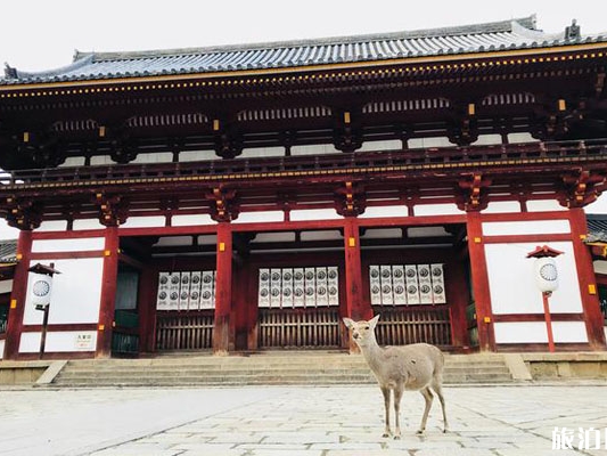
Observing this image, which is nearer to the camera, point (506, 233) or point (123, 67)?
point (506, 233)

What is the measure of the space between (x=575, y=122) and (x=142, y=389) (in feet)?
42.4

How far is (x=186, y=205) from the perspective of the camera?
13.5m

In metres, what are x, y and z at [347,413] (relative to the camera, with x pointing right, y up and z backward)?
(0.52, -2.16, -5.33)

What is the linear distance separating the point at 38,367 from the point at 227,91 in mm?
8538

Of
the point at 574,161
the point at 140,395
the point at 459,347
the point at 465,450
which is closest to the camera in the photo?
the point at 465,450

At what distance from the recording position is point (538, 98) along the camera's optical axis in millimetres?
12349

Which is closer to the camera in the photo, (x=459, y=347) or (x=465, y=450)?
(x=465, y=450)

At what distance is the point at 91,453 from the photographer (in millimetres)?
3172

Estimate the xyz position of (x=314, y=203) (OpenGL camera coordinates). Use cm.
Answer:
(32, 71, -1320)

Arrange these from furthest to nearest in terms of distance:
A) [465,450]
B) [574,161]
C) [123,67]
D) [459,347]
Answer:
1. [123,67]
2. [459,347]
3. [574,161]
4. [465,450]

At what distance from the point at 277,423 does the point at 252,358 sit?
6.87 m

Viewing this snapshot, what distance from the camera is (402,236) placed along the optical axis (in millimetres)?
14792

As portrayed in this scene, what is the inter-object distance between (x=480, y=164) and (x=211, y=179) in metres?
7.06

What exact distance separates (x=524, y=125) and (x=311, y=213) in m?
6.57

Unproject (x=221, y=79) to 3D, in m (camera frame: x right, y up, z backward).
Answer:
(-2.12, 3.83, -11.72)

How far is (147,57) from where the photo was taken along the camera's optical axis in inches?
794

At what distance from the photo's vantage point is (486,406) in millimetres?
5839

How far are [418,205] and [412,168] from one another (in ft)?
4.18

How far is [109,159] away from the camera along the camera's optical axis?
563 inches

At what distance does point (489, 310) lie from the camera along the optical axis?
38.5 feet

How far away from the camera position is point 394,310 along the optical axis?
14354 mm

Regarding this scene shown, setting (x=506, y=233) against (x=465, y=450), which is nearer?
(x=465, y=450)
